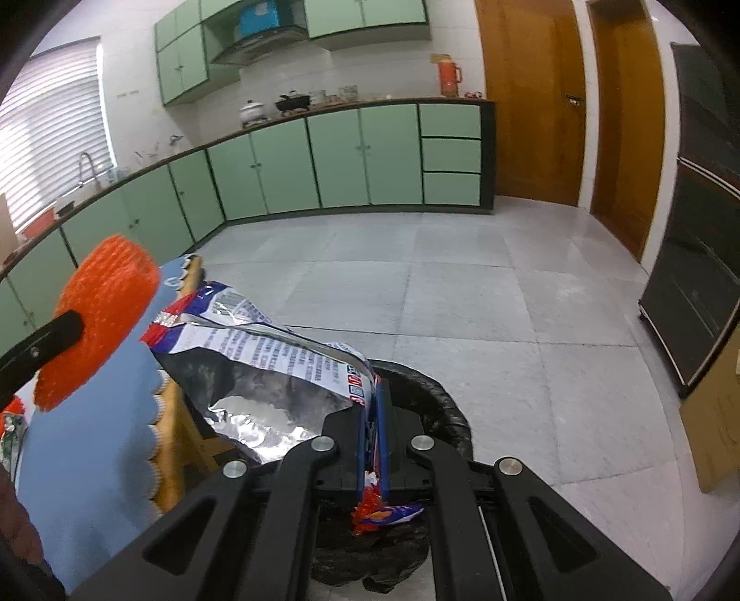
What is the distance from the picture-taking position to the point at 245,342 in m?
0.110

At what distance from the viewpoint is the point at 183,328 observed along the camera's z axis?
10.8 centimetres

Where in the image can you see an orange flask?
(449, 73)

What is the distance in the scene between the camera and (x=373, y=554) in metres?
0.246

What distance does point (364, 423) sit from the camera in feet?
0.302

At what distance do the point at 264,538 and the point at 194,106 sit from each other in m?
3.444

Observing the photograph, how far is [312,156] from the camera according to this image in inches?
67.53

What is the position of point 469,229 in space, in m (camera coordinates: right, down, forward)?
(0.596, -0.520, 1.586)

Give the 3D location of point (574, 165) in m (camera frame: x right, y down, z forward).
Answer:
(1.741, -1.280, 1.710)

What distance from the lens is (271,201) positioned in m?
2.004

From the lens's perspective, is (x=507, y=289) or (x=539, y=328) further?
(x=507, y=289)

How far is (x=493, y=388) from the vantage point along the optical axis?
0.757m

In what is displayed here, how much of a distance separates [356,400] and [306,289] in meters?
1.199

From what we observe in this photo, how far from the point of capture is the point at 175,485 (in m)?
0.150

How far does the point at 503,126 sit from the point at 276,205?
6.300 ft

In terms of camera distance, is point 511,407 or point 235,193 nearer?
point 511,407

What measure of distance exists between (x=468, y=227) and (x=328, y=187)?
3.272 feet

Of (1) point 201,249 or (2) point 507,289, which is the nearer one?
(2) point 507,289
